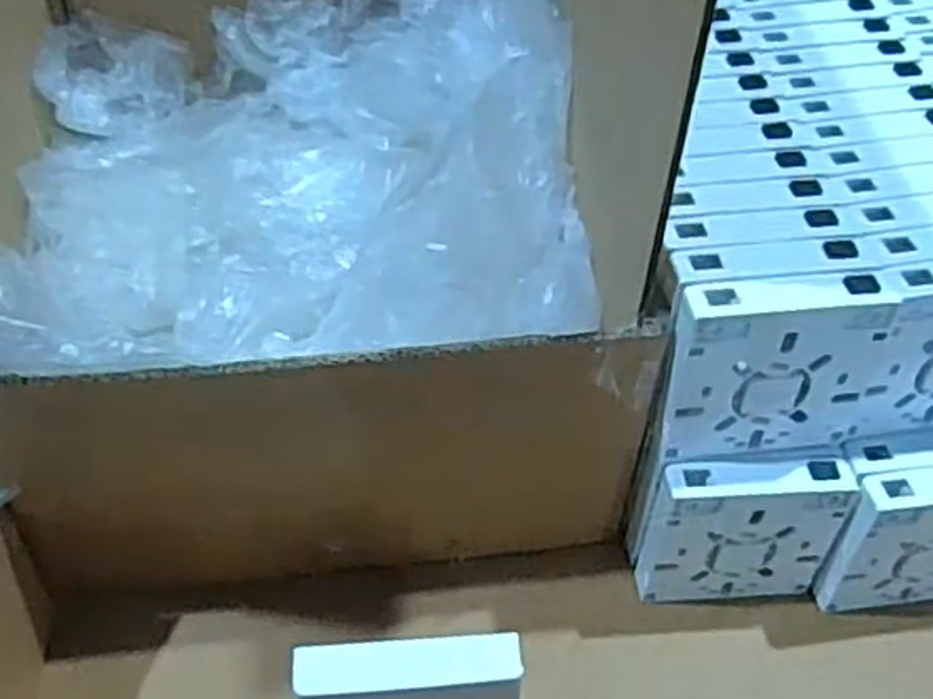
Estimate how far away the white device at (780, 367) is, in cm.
42.3
